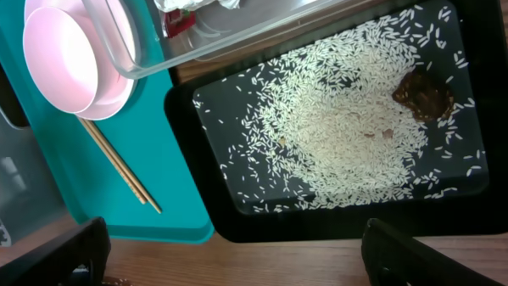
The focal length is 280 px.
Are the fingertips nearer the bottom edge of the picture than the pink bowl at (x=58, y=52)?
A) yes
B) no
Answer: A
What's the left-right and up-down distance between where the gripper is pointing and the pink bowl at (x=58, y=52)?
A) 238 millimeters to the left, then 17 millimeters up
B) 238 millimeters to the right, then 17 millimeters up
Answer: A
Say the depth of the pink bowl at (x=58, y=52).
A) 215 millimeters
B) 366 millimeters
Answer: B
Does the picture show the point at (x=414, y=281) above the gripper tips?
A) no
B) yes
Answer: A
